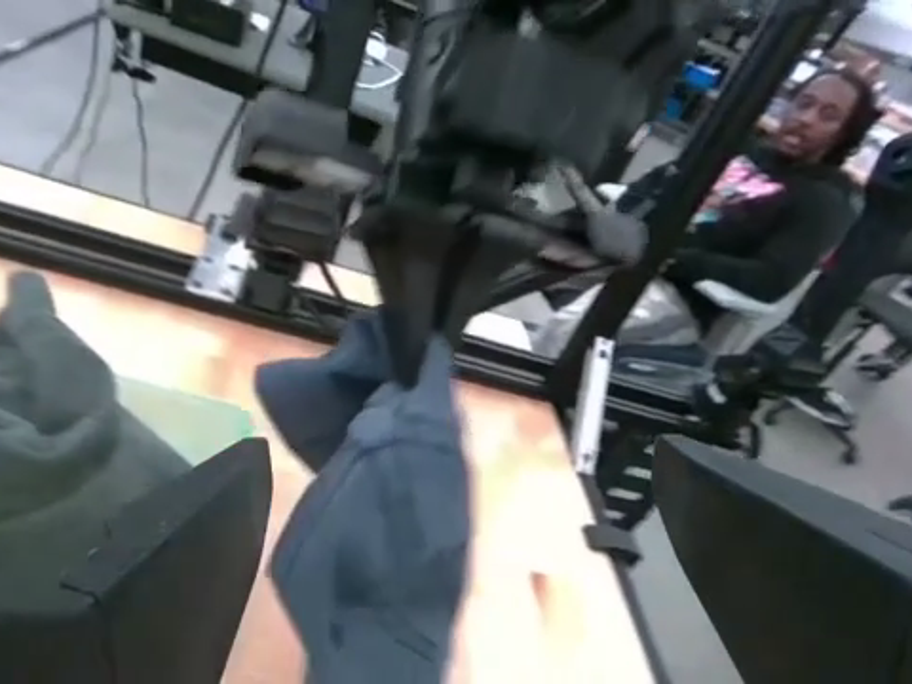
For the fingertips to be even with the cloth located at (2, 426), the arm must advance 0.177 metres.
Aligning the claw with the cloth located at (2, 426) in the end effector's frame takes 0.209 metres to the left and 0.086 metres down.
